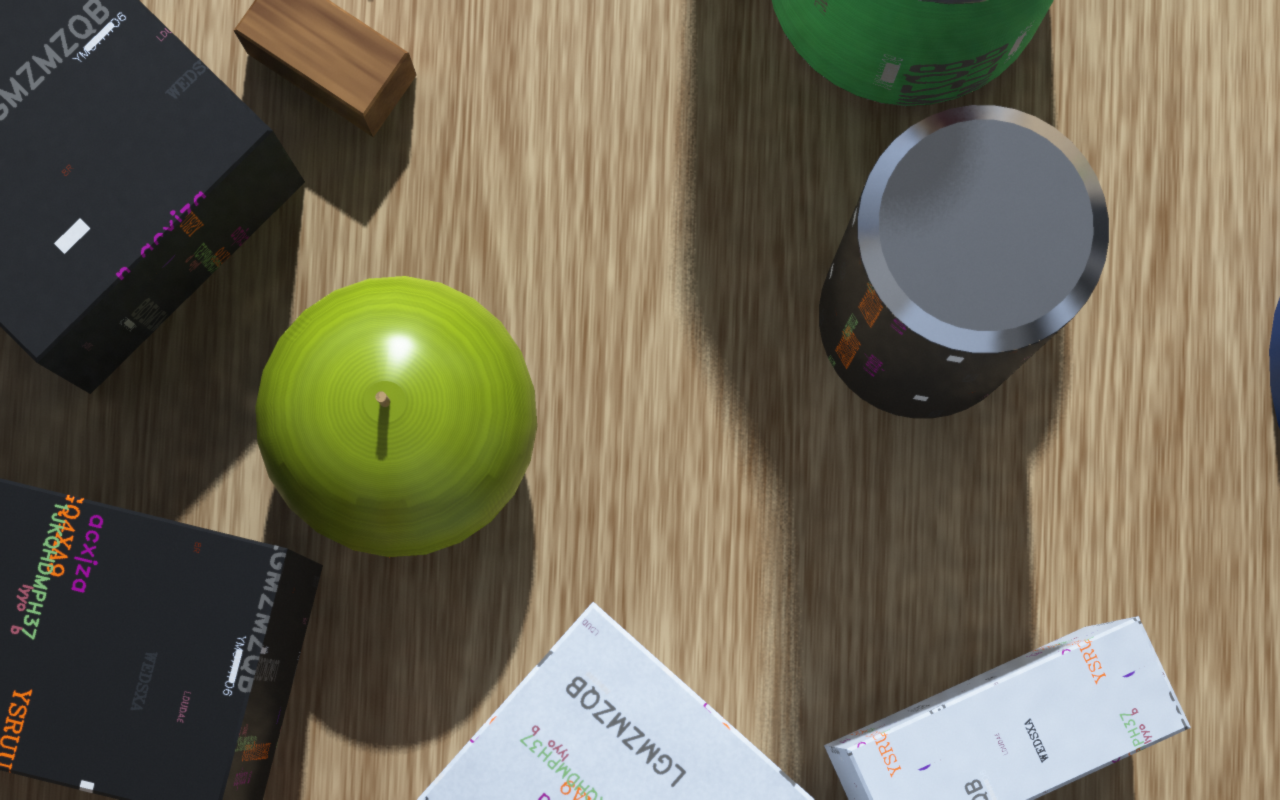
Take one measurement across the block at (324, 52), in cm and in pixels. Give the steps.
True size ≈ 2.3 cm
Opposite edges: (301, 88), (350, 14)
Size in pixels = √((350 − 301)² + (88 − 14)²) = 89 px
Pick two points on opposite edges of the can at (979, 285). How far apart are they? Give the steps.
True size ≈ 5.1 cm
Opposite edges: (872, 169), (1038, 349)
Size in pixels = √((1038 − 872)² + (349 − 169)²) = 245 px
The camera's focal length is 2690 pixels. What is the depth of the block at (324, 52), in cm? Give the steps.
Distance from the camera = focal length × true size / size in pixels = 2690 × 2.3 / 89 = 69.5 cm
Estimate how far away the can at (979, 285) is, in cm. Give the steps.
Distance from the camera = focal length × true size / size in pixels = 2690 × 5.1 / 245 = 56.0 cm
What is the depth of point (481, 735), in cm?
48.5
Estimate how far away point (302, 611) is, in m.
0.670
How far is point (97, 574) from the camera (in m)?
0.617
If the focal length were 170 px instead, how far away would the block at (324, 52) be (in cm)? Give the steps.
Distance from the camera = focal length × true size / size in pixels = 170 × 2.3 / 89 = 4.4 cm
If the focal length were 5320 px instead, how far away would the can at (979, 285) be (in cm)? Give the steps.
Distance from the camera = focal length × true size / size in pixels = 5320 × 5.1 / 245 = 110.7 cm
